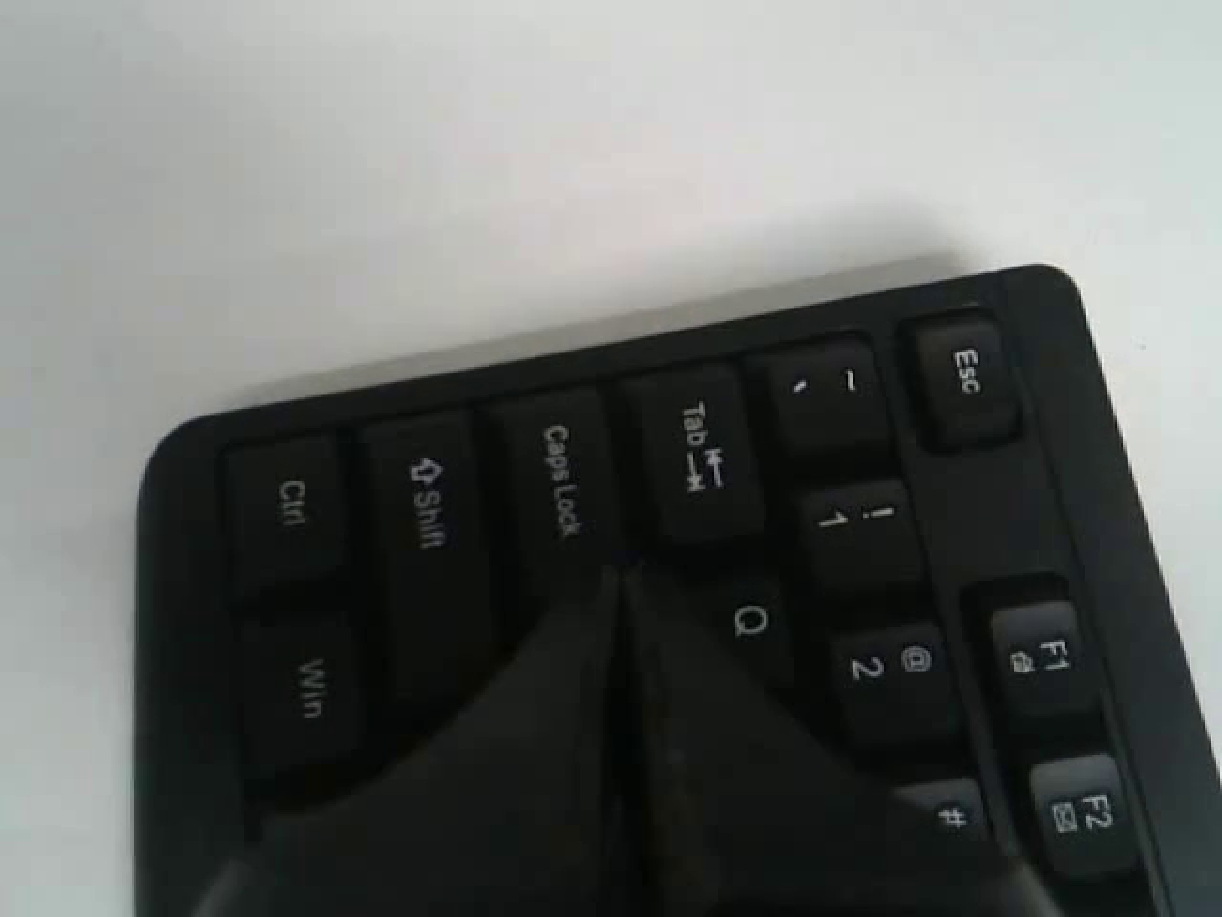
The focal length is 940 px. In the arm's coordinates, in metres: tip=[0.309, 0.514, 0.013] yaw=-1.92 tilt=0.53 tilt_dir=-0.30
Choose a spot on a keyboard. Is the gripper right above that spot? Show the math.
Keyboard: at (881, 495)
Spot straight below the gripper: (620, 670)
Error right in the picture ≈ 0.035 m
Error up in the picture ≈ 0.024 m
Picture right, in the arm's axes = (cos(yaw), sin(yaw)) = (cos(-1.92), sin(-1.92)) = (-0.342, -0.940)
Picture up, in the arm's axes = (-sin(yaw), cos(yaw)) = (0.940, -0.342)
Move = error right × picture right + error up × picture up = 0.035 × (-0.342, -0.940) + 0.024 × (0.940, -0.342) = (0.011, -0.041) m
New position = tip + move = (0.309, 0.514) + (0.011, -0.041) = (0.320, 0.473) m
Distance to move = √(0.011² + (-0.041)²) = 0.042 m
Lined up (within 0.02 m)? 0.042 ≥ 0.02, so no
